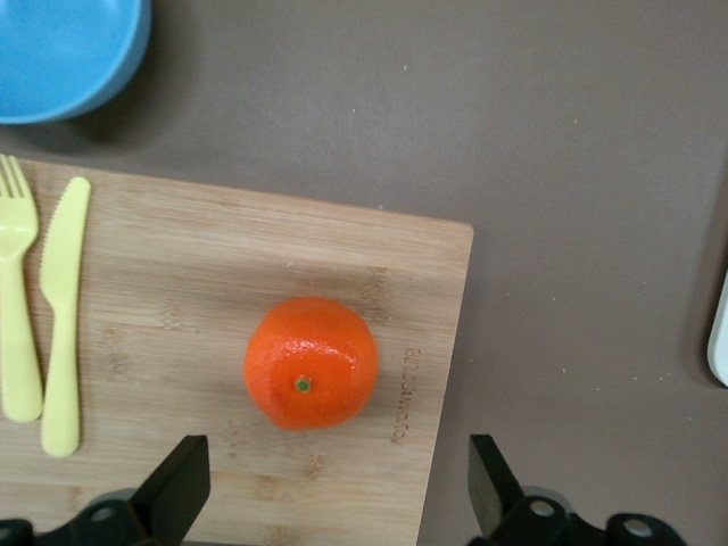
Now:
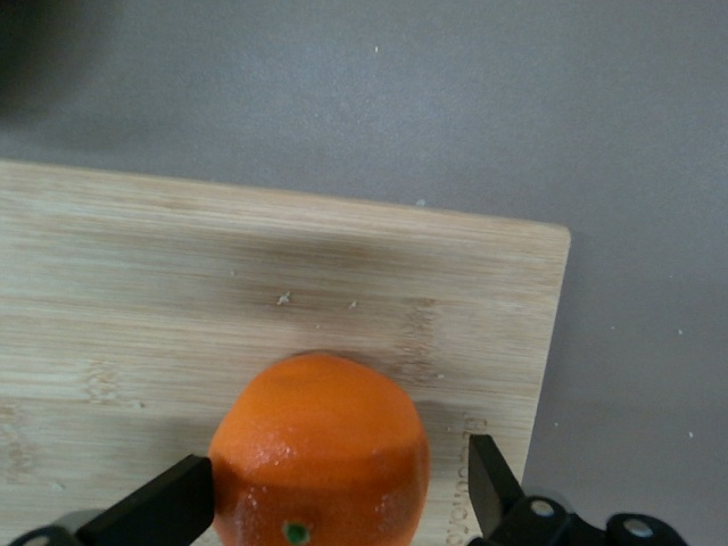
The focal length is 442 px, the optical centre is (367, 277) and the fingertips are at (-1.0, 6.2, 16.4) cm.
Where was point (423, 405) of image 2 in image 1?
[379, 338]
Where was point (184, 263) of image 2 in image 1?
[229, 239]
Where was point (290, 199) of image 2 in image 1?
[297, 202]
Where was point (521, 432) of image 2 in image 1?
[443, 359]
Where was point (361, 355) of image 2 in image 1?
[338, 302]
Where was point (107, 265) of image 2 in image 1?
[181, 239]
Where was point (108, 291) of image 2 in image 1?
[181, 256]
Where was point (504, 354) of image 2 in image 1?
[431, 305]
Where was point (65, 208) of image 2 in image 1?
[158, 203]
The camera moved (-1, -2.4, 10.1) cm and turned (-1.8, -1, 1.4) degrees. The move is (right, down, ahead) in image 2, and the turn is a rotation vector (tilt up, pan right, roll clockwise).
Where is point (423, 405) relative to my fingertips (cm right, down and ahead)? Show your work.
Match in image 1: (379, 338)
Lens distortion: small
Without the rotation = (379, 338) rotated by (1.8, 1, -1.4) degrees = (388, 324)
Parallax in y = 324 - 405 = -81 px
Pixels from centre = 324 - 277 = 47 px
Depth = (focal length · move down - pixels from centre · move ahead) / parallax = (442 · (-2.4) - 47 · 10.1) / (-81) = (-1060.8 - 474.7) / (-81) = -1535.5 / (-81) = 19.0 cm
Right of the camera = (x - centre x) · depth / focal length = (423 - 367) · 19.0 / 442 = 2.4 cm
Down from the camera = (y - centre y) · depth / focal length = (405 - 277) · 19.0 / 442 = 5.5 cm
Offset = (right, down, depth) - fingertips = (2.4, 5.5, 19.0) - (-1.0, 6.2, 16.4) = (3.4, -0.7, 2.6) cm
Between the fingers? no
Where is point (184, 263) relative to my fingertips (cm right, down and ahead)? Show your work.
Match in image 1: (229, 239)
Lens distortion: small
Without the rotation = (229, 239) rotated by (1.8, 1, -1.4) degrees = (236, 228)
Parallax in x = 236 - 184 = 52 px
Pixels from centre = 236 - 367 = -131 px
Depth = (focal length · move right - pixels from centre · move ahead) / parallax = (442 · (-1) - (-131) · 10.1) / 52 = (-442 - (-1323.1)) / 52 = 881.1 / 52 = 16.9 cm
Right of the camera = (x - centre x) · depth / focal length = (184 - 367) · 16.9 / 442 = -7.0 cm
Down from the camera = (y - centre y) · depth / focal length = (263 - 277) · 16.9 / 442 = -0.5 cm
Offset = (right, down, depth) - fingertips = (-7.0, -0.5, 16.9) - (-1.0, 6.2, 16.4) = (-6.0, -6.7, 0.5) cm
Between the fingers? no
